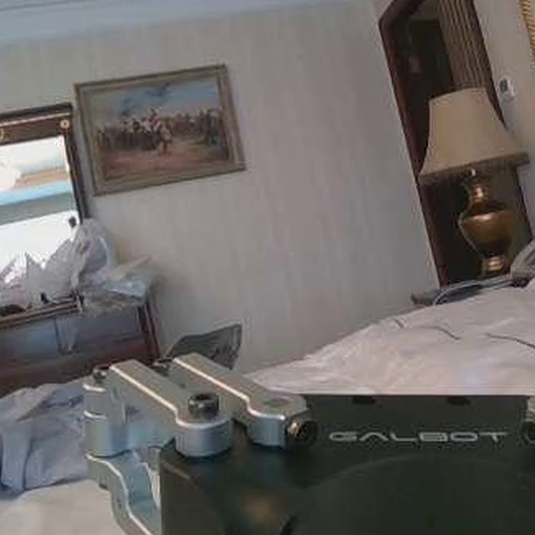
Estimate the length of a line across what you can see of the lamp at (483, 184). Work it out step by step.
Actual span ≈ 59.0 cm
Edges: (430, 102), (513, 229)
Span in pixels = √((513 − 430)² + (229 − 102)²) = 152 px
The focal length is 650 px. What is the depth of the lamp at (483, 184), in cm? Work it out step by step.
Depth = focal length × actual span / span in pixels = 650 × 59.0 / 152 = 252.3 cm
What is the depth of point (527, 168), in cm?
257.8
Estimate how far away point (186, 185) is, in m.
3.530
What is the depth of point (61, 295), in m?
2.940
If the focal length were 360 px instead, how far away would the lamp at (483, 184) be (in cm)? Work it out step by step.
Depth = focal length × actual span / span in pixels = 360 × 59.0 / 152 = 139.7 cm
